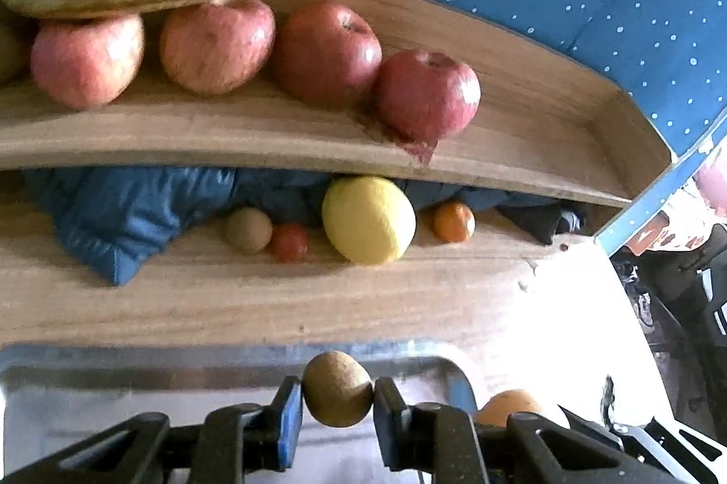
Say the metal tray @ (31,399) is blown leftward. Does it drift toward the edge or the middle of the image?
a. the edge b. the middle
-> a.
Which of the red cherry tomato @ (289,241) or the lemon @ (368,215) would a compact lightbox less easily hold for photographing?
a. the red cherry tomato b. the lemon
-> b.
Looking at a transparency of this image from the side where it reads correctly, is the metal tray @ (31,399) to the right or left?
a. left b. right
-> a.
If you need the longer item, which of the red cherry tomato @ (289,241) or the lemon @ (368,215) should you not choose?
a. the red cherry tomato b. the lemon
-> a.
